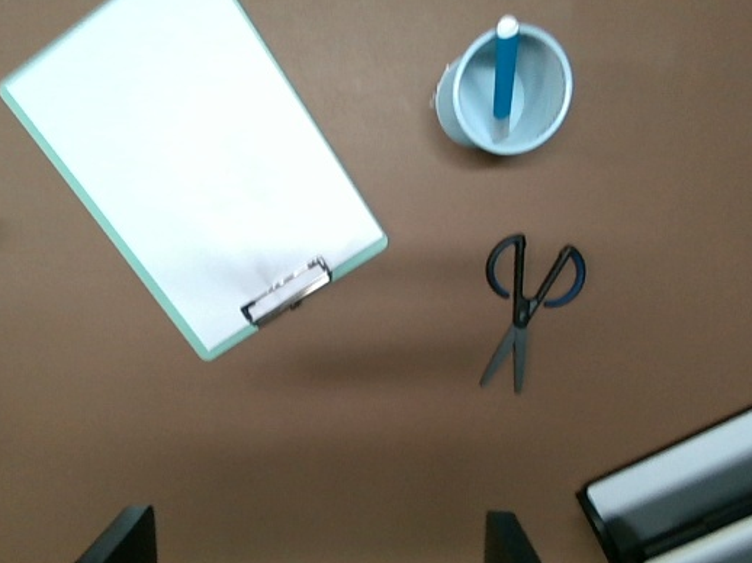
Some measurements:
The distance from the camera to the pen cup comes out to 44 cm.
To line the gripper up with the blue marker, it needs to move 12 cm to the right.
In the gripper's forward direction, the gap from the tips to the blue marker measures 26 cm.
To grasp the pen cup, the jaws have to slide right.
